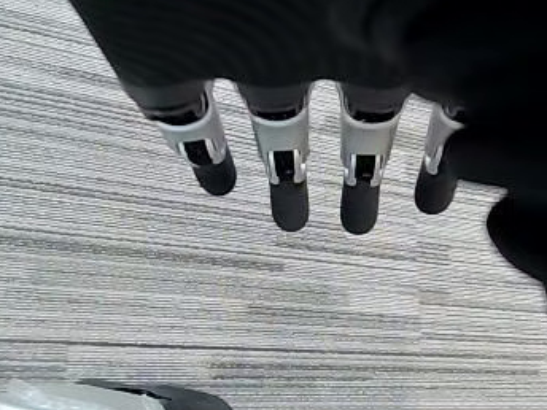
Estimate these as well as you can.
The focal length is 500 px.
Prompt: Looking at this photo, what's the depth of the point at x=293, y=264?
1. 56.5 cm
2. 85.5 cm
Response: 1.

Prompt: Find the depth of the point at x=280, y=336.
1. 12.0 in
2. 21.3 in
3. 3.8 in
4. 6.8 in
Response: 2.

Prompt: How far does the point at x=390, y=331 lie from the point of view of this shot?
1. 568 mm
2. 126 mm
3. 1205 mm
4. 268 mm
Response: 1.

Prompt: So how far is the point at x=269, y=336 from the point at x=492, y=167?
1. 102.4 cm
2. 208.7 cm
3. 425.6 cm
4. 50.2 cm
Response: 4.

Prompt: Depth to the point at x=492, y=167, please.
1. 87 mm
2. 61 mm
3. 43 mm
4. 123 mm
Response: 2.

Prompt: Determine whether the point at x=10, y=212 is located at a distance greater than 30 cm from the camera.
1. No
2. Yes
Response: 2.

